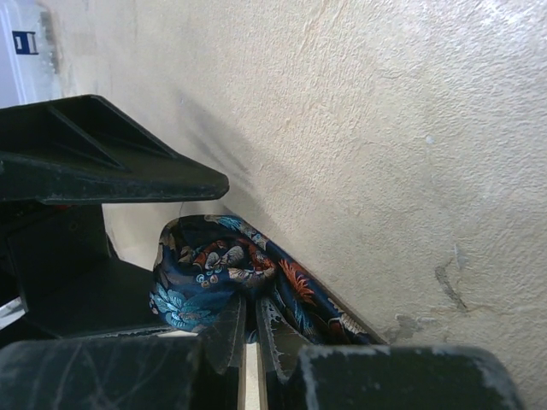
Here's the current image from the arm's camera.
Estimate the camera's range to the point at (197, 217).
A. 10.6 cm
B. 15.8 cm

B. 15.8 cm

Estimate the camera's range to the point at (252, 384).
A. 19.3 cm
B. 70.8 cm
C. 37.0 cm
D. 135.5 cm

A. 19.3 cm

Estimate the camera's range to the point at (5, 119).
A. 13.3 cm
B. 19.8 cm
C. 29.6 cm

A. 13.3 cm

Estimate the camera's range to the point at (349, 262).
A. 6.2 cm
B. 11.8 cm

B. 11.8 cm

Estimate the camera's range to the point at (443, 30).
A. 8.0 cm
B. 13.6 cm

A. 8.0 cm

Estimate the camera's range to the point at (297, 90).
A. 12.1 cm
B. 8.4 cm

A. 12.1 cm

